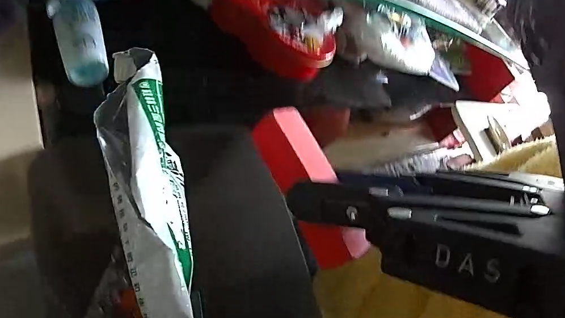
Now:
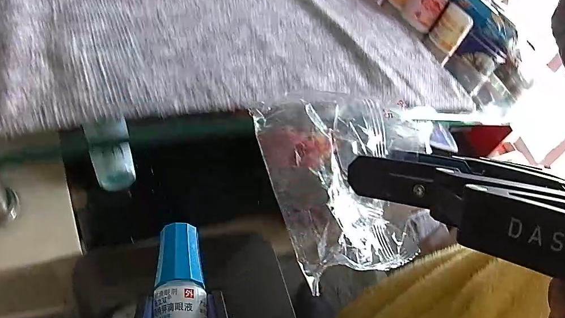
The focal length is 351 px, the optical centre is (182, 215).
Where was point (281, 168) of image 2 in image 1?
moved
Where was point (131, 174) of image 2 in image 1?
[104, 67]
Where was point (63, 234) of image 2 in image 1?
[24, 130]
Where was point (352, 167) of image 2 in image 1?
moved
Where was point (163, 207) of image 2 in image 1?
hidden
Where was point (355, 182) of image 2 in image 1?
moved
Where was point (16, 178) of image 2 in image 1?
out of view
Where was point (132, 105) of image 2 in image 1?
out of view
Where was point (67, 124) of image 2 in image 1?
out of view
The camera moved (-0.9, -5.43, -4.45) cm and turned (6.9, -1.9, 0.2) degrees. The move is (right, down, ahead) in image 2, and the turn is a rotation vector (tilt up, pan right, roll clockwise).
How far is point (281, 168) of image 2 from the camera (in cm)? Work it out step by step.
Same point in image 1: it moved, so can't triangulate
Depth by eye ≈ 15.0 cm
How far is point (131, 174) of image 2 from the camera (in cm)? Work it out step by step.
Same point in image 1: (104, 67)
Lens distortion: too large to triangulate
Depth by eye ≈ 33.5 cm
